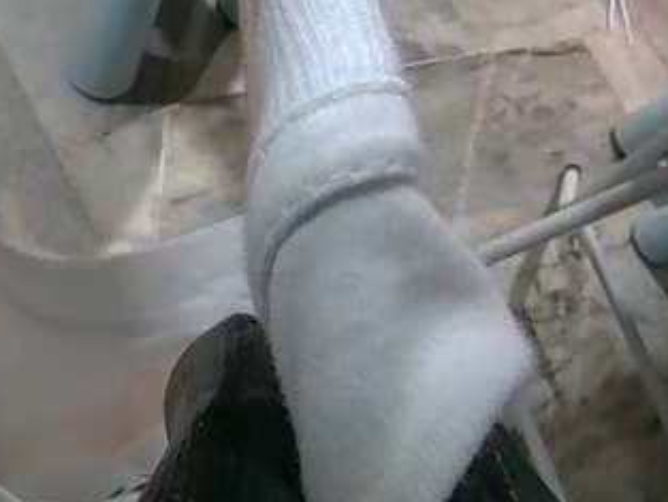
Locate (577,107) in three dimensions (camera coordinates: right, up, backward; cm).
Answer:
(37.9, 22.4, -142.3)

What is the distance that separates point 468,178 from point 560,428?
0.361m

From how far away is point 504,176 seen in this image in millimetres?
1285

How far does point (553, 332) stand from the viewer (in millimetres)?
1220

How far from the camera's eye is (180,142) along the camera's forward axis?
40.47 inches

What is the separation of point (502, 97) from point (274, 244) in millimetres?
1322

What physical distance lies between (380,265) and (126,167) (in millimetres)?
951

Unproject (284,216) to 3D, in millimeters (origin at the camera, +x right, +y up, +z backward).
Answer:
(-4, 3, -70)

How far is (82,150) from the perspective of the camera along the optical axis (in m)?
0.961

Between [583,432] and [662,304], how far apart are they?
0.290 m

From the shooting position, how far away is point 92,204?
3.088 feet

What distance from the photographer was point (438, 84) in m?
1.288

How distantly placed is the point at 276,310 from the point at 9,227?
884mm

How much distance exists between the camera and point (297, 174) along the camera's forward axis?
69 mm

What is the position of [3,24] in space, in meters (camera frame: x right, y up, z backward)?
(-0.381, 0.260, -0.975)

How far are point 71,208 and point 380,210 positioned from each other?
909 mm

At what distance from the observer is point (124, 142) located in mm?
991

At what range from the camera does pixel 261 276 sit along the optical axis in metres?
0.072
